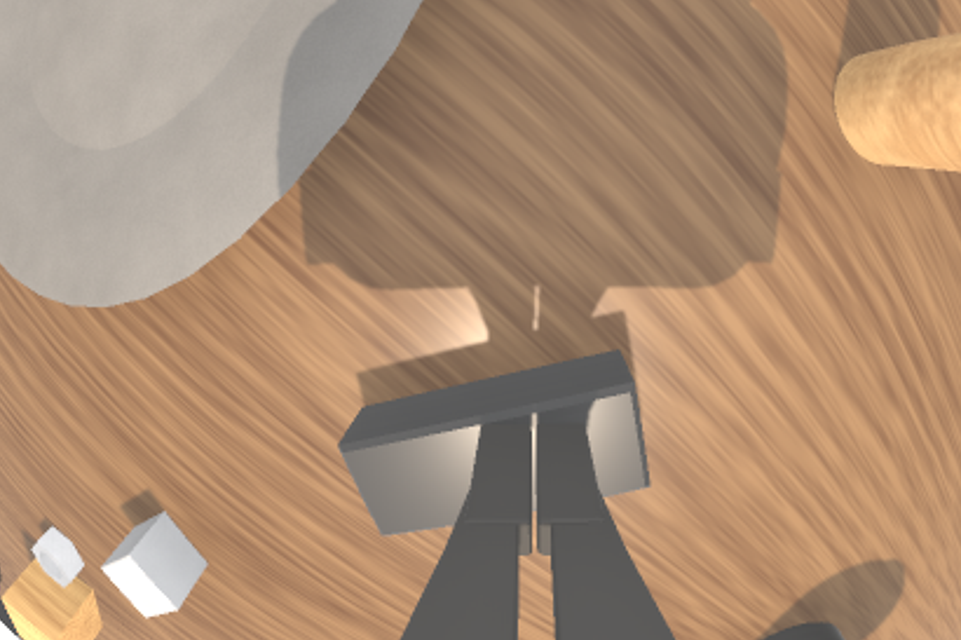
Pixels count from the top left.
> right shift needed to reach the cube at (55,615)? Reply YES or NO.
NO
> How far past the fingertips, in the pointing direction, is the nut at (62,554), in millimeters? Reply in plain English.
Measured along the approach axis, the fingertips are short of the nut at (62,554) by 13 mm.
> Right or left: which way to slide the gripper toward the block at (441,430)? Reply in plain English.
The block at (441,430) lies to the gripper's left.
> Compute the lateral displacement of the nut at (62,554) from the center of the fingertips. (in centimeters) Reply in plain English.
To line the gripper up with the nut at (62,554), it needs to move 22.5 cm left.
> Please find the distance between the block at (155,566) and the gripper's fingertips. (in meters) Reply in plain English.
The distance separating the block at (155,566) from the fingertips is 0.145 m.
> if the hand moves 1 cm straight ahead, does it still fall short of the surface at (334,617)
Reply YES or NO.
YES
